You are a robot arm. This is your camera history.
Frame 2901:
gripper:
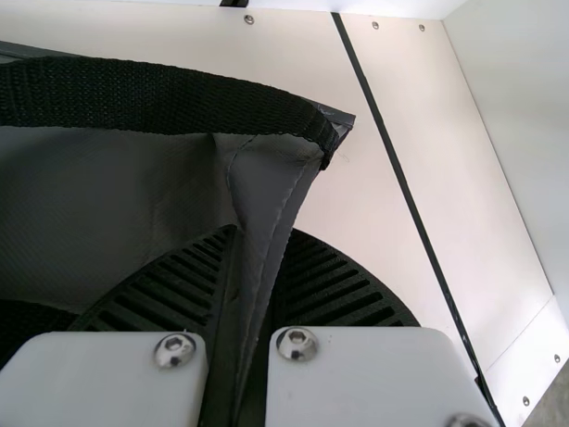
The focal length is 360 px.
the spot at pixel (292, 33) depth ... 19.7 in.
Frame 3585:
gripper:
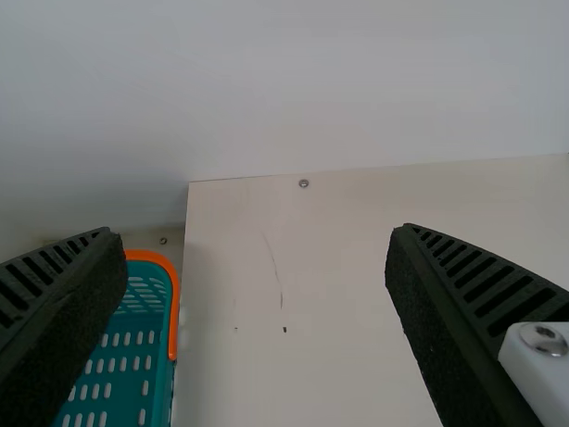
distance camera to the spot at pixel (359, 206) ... 20.1 in.
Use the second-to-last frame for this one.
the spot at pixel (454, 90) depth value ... 27.5 in.
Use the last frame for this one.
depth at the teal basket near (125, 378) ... 19.4 in.
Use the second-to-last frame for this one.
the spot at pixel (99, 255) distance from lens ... 9.6 in.
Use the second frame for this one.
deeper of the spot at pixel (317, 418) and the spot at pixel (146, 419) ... The spot at pixel (146, 419).
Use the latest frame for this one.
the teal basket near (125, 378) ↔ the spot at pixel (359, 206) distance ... 15.7 in.
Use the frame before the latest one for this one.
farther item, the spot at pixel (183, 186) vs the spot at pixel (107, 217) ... The spot at pixel (183, 186).
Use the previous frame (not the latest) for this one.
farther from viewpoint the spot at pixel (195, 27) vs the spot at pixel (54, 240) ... The spot at pixel (195, 27).
